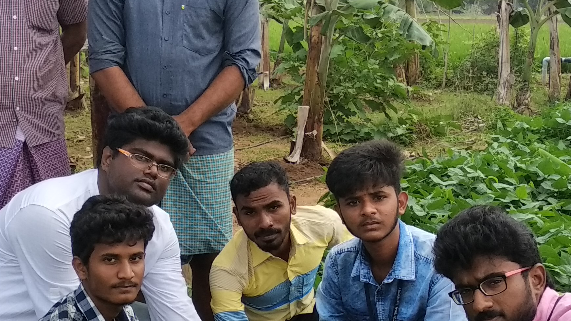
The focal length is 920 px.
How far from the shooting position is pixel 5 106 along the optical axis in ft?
11.2

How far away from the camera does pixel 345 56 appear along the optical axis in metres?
10.1

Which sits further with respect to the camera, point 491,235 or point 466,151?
point 466,151

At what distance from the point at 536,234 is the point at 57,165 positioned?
1994mm

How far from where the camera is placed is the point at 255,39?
3682 millimetres

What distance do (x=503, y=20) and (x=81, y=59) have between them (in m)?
6.31

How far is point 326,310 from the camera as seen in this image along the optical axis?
122 inches

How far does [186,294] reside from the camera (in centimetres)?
284

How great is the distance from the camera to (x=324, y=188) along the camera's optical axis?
305 inches

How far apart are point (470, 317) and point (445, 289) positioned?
713 mm

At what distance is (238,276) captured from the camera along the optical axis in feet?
10.5

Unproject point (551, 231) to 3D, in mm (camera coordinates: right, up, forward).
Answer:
(1097, -296, 3813)

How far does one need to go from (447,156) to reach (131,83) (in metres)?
3.01

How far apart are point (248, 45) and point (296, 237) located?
0.82m

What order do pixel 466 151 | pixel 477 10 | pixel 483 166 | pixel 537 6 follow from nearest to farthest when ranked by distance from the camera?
pixel 483 166
pixel 466 151
pixel 537 6
pixel 477 10

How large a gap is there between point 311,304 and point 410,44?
731 cm

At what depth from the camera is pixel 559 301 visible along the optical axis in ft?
6.92

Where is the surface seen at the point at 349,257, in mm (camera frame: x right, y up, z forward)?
(210, -319, 3012)

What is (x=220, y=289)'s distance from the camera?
10.4ft

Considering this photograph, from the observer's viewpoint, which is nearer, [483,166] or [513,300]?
[513,300]

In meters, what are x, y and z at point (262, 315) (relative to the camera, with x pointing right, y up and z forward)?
(-0.09, -0.58, 3.41)

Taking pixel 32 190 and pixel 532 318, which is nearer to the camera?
pixel 532 318

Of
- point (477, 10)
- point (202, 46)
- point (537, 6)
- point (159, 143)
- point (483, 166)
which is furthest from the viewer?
point (477, 10)
